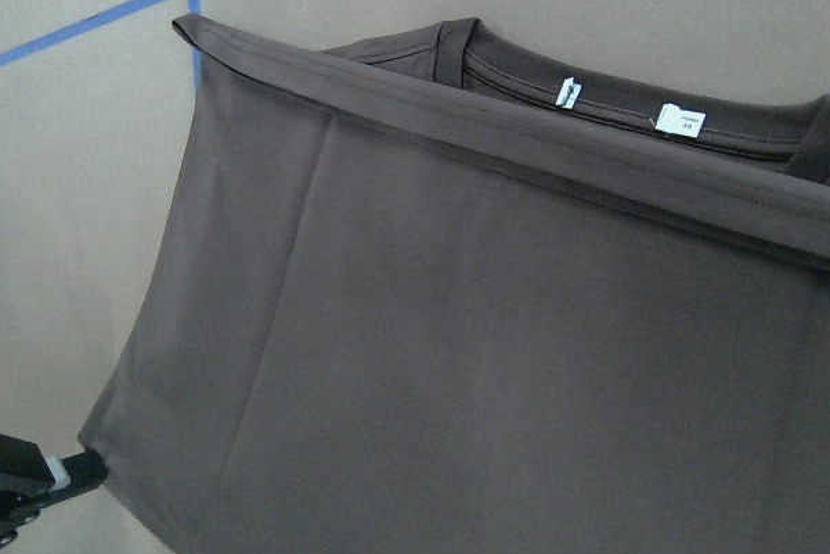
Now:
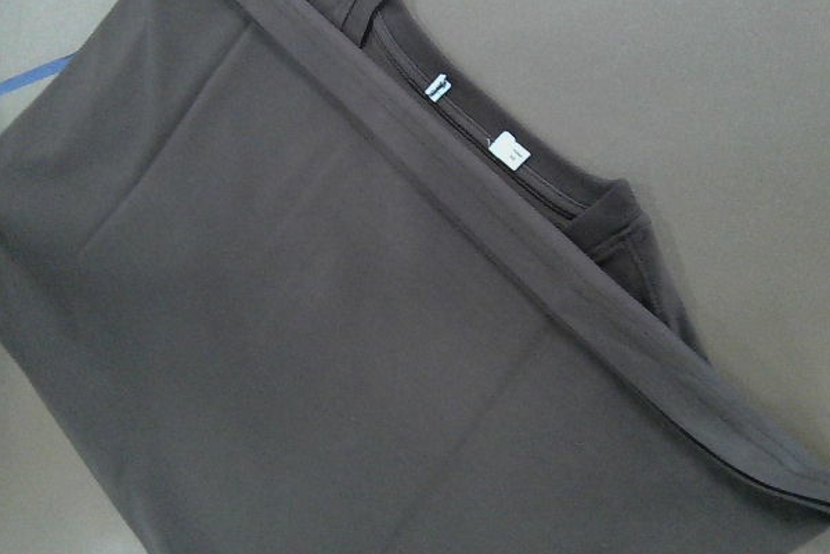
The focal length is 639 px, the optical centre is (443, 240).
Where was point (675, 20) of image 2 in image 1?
out of view
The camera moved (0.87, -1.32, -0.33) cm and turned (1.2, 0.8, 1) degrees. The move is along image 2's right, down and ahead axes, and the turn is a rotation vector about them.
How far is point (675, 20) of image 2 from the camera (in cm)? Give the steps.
In image 1: out of view, so can't triangulate
Estimated depth: about 30.1 cm
